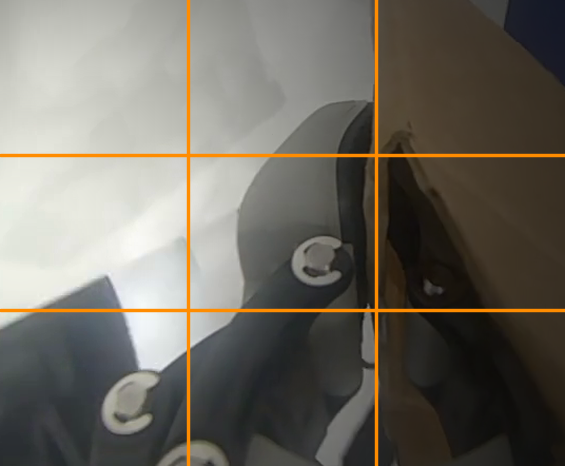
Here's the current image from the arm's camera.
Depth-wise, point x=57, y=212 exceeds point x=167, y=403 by 0.135 metres.
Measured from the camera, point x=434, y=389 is 0.089 metres away.
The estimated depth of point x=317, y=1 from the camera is 0.273 metres.
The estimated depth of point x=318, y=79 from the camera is 0.302 metres.
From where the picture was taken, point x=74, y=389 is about 0.260 metres away.
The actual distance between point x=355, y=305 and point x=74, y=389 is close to 0.204 metres.
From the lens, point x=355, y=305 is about 0.094 metres away.
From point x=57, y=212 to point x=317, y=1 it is 0.170 metres.
